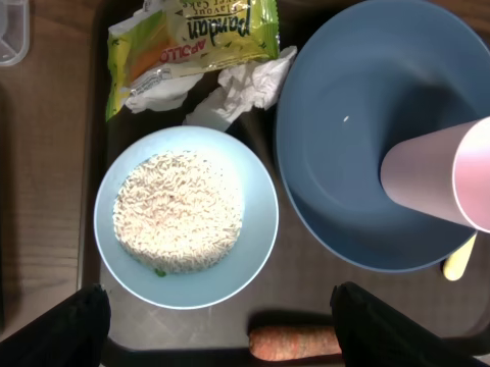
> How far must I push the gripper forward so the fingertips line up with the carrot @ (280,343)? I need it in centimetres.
Something like 10.8 centimetres.
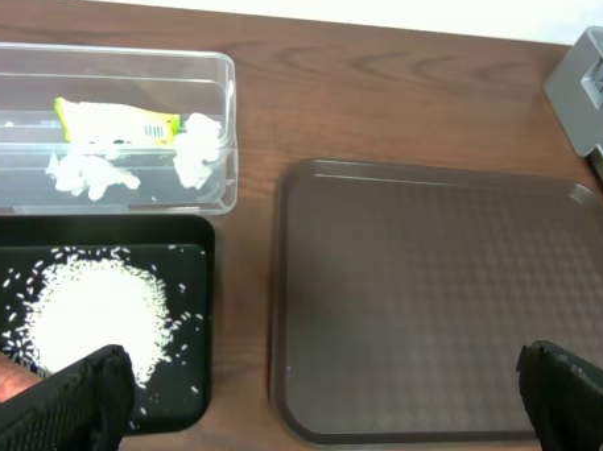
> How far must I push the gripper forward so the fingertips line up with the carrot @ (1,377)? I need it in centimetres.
Something like 16.4 centimetres.
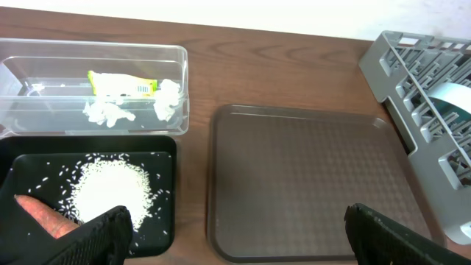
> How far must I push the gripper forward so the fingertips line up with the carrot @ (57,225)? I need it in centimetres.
Something like 16.5 centimetres.
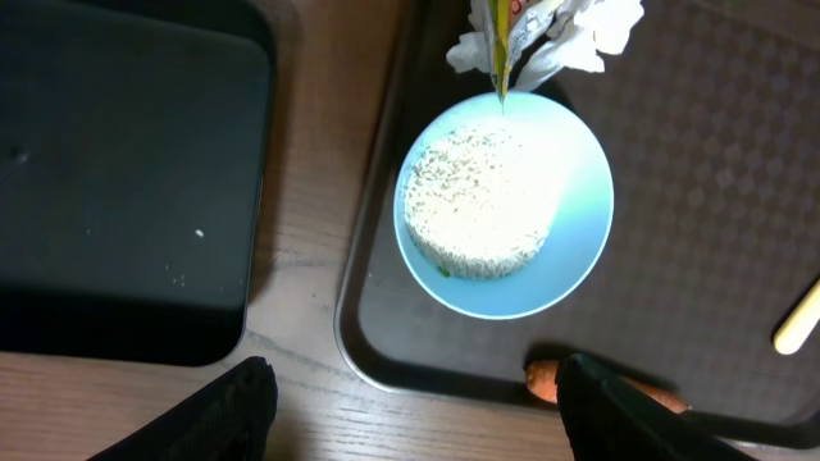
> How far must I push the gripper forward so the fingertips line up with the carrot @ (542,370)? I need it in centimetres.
Something like 13.3 centimetres.
